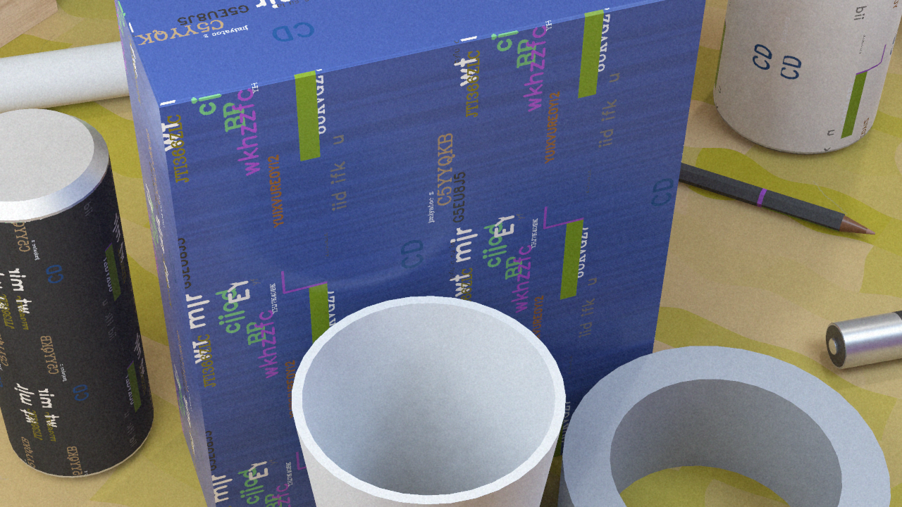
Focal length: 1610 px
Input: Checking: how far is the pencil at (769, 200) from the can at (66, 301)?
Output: Estimated: 31.1 cm.
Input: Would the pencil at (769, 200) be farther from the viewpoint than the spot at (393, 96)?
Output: Yes.
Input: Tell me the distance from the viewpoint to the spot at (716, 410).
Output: 56.7 cm from the camera.
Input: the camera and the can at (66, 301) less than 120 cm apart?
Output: Yes.
